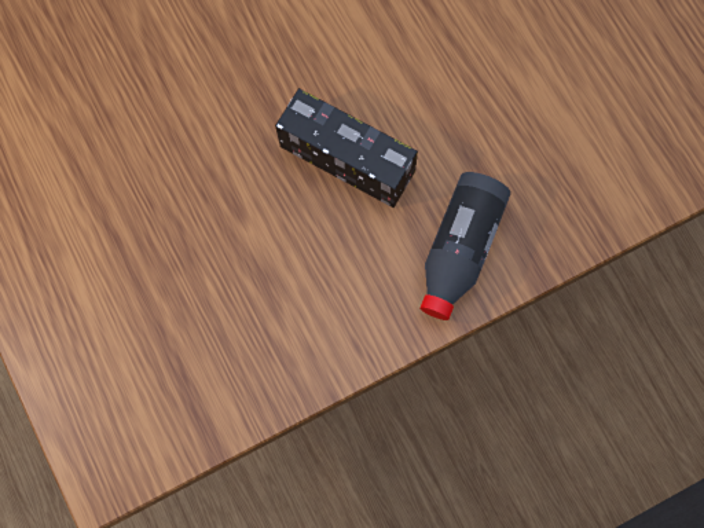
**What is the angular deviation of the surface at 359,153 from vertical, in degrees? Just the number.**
90

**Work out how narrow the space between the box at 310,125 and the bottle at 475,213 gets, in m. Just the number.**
0.05

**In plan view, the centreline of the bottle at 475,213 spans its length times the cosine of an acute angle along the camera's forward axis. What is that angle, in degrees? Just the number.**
27

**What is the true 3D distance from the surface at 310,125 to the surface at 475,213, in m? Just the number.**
0.18

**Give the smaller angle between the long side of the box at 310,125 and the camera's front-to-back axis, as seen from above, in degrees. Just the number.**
56

